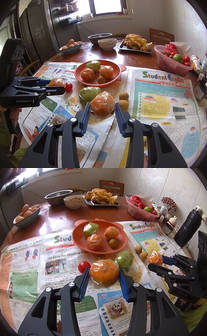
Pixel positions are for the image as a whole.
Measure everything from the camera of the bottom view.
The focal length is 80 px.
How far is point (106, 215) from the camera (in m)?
0.341
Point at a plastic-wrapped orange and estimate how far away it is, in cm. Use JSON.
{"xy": [104, 272], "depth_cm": 9.7}
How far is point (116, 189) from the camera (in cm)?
94.2
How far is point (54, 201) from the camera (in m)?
0.321
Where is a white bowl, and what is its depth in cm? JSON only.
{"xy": [74, 201], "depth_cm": 29.6}
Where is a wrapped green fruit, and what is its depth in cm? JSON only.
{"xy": [124, 260], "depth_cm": 16.2}
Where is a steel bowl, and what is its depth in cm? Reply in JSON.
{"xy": [58, 197], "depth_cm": 30.9}
